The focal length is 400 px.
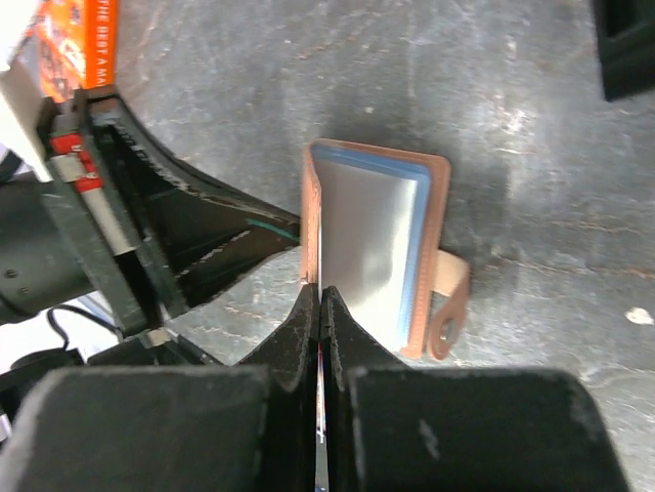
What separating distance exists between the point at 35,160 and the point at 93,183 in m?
0.02

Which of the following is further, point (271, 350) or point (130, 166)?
point (130, 166)

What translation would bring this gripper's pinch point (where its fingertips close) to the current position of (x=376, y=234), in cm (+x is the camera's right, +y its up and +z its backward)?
(2.7, 2.4, -4.7)

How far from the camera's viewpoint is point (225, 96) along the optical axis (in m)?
0.26

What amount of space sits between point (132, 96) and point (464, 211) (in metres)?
0.30

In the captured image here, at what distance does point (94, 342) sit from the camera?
0.56 metres

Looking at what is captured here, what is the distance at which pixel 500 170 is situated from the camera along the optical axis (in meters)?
0.16

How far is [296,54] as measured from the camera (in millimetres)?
210

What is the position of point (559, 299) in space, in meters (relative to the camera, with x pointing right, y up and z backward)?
(0.093, -0.021, -0.158)

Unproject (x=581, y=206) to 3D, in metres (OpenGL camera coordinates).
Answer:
(0.093, 0.015, -0.144)

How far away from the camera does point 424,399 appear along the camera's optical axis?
33 mm

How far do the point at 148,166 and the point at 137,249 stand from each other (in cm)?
3.5

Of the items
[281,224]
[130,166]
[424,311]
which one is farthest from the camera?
[281,224]

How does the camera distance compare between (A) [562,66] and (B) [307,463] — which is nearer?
(B) [307,463]

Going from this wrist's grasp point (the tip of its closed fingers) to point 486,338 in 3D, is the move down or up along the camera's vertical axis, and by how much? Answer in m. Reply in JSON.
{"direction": "down", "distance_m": 0.024}

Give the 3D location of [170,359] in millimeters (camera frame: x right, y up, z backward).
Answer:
(-161, -116, -413)

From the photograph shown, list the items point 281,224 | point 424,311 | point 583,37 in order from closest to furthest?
1. point 583,37
2. point 424,311
3. point 281,224

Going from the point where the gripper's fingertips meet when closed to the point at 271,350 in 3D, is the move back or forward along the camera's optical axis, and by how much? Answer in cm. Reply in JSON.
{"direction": "back", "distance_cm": 6.1}

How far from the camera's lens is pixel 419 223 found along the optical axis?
18.3cm

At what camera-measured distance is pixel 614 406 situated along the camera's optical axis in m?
0.15

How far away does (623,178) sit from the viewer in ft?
0.44

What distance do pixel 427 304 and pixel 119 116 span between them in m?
0.15

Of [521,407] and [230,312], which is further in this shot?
[230,312]

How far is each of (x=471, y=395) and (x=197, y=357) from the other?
39.9 cm

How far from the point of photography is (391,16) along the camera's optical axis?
171 mm

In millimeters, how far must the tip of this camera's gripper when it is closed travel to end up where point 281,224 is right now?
77

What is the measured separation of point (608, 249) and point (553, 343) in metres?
0.04
